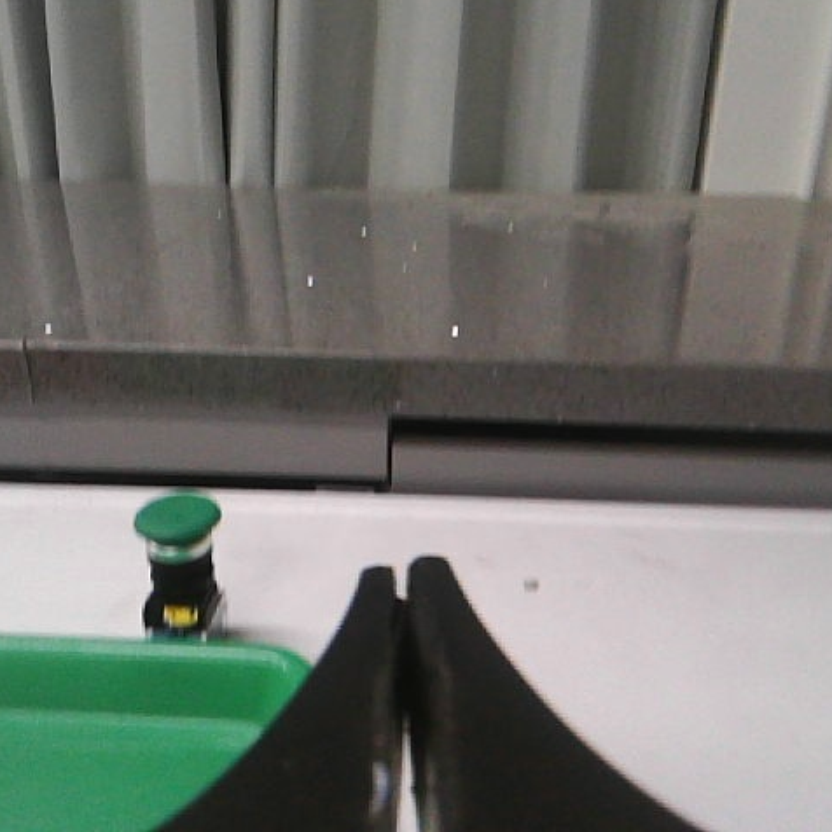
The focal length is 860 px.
Estimate the distance from the fingertips to the green button at pixel <179, 561>. Give it in millimetres. A rough figure will do. 284 millimetres
